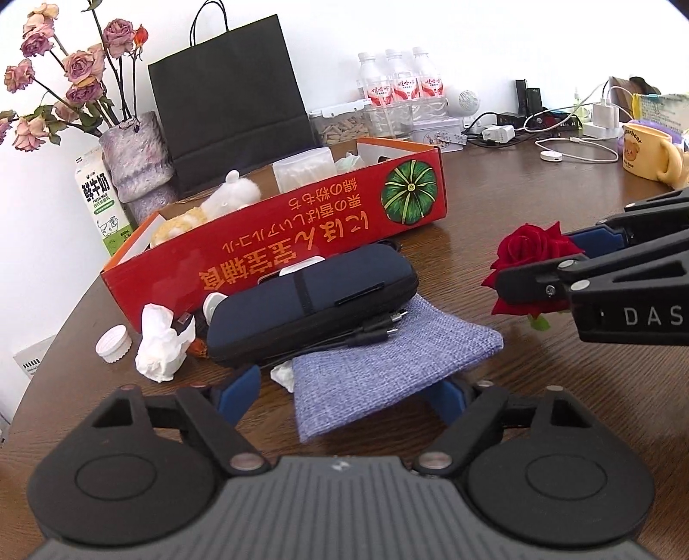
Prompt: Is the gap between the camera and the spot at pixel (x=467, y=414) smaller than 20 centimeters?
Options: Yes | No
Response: Yes

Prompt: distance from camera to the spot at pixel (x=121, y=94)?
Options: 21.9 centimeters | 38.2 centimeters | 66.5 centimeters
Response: 38.2 centimeters

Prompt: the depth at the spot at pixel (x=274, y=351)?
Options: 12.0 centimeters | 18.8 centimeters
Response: 18.8 centimeters

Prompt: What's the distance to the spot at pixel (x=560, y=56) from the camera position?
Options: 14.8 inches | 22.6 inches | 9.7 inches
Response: 22.6 inches

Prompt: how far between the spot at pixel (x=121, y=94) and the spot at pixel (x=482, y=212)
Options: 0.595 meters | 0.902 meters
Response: 0.595 meters

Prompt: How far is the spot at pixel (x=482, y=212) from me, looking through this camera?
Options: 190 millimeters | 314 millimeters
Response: 314 millimeters

